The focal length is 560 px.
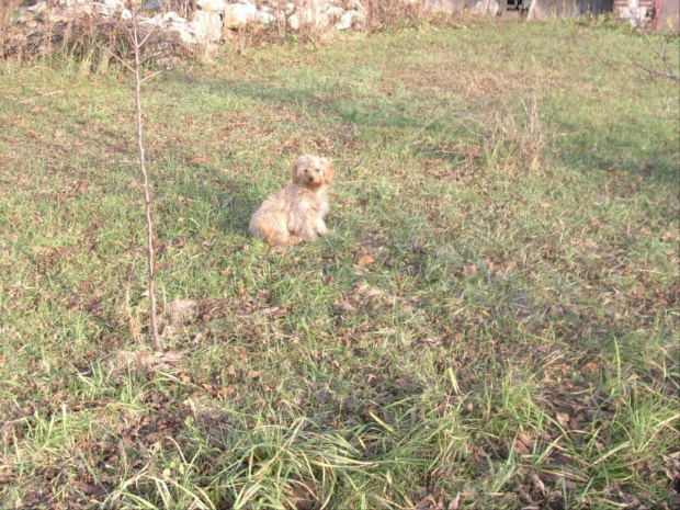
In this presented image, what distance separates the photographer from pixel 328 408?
3.43 metres

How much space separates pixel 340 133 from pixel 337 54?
5.46 m

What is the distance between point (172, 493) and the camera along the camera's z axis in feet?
9.21

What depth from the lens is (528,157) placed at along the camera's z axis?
23.2 ft

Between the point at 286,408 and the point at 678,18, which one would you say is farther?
the point at 678,18

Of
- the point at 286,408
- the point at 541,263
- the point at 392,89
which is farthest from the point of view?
the point at 392,89

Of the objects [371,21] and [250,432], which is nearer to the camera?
[250,432]

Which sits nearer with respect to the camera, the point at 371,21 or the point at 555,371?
the point at 555,371

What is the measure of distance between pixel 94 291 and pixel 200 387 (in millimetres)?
1451

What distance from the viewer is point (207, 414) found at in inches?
132

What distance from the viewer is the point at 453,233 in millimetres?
5625

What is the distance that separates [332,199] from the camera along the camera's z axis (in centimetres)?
620

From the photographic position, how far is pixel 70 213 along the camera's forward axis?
551 cm

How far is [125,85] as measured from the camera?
31.8ft

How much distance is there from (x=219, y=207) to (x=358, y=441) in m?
3.33

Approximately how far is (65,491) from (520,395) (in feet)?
8.42

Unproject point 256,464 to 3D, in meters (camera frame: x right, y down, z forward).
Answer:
(-0.44, 1.11, 2.95)

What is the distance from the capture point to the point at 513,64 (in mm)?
12766

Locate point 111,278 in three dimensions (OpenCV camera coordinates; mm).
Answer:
(-1870, 188, 4547)

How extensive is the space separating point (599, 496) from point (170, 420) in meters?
2.42

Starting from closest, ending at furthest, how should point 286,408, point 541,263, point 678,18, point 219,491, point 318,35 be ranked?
point 219,491
point 286,408
point 541,263
point 318,35
point 678,18

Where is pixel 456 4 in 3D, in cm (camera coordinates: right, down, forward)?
(424, -909, 2020)

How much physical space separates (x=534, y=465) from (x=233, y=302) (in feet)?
8.09
